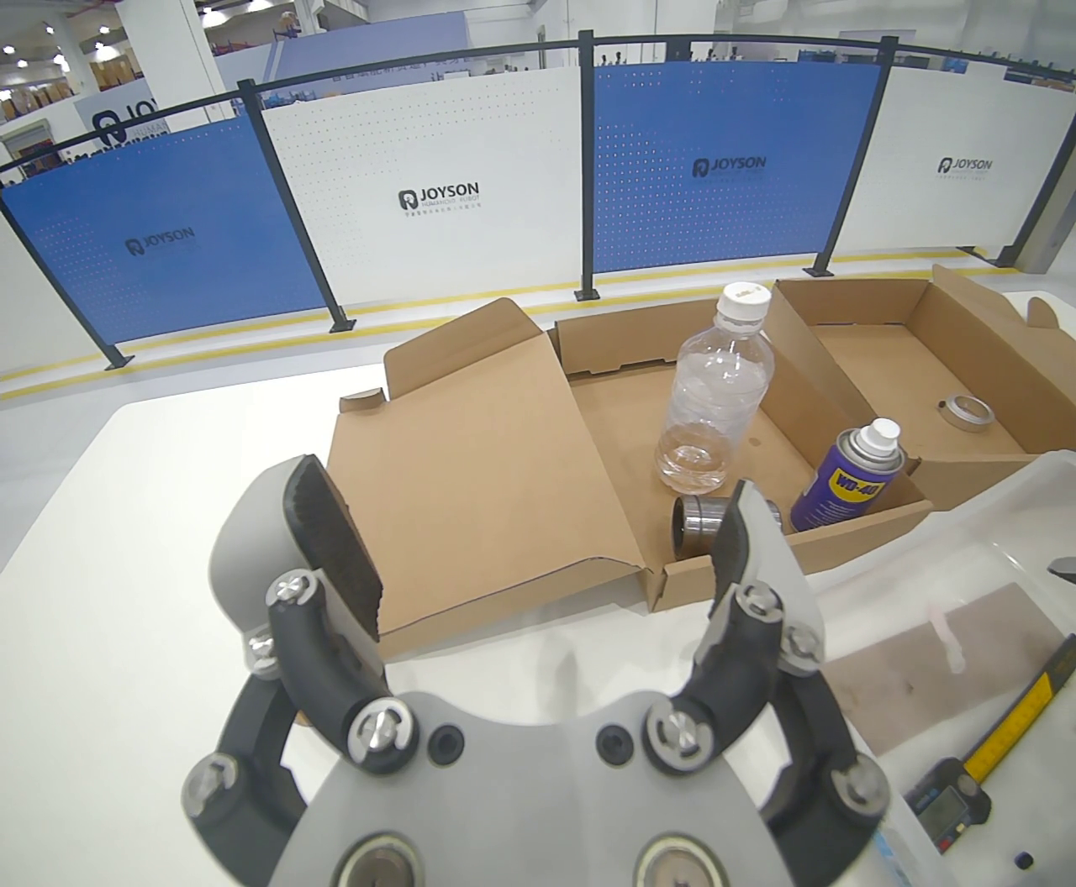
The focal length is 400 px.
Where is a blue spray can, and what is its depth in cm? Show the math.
Pixel: (864, 460)
Edge pixels: (824, 458), (872, 499)
Size in pixels = sqrt((872 - 824)^2 + (499 - 458)^2) = 63 px
Actual size ≈ 4.2 cm
Distance from the camera = focal length * actual size / size in pixels = 400 * 4.2 / 63 = 26.7 cm
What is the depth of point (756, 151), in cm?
187.0
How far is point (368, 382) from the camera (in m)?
0.52
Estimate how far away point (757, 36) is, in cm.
163.7
